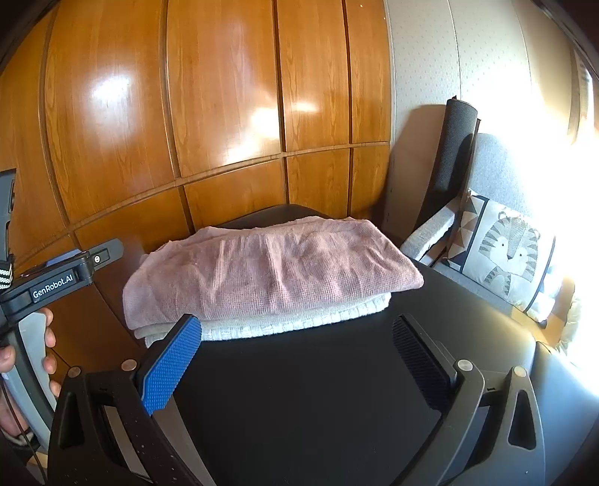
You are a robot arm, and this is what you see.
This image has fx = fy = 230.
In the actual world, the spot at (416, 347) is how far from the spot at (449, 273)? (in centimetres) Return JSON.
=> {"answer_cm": 78.6}
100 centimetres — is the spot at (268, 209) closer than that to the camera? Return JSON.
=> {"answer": true}
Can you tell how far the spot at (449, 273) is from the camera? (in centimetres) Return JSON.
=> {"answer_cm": 69.2}
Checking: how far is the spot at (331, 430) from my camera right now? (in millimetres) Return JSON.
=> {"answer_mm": 222}
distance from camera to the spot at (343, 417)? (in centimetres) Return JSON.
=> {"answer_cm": 23.5}
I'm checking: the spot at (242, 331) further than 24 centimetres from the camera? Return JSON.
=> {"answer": true}
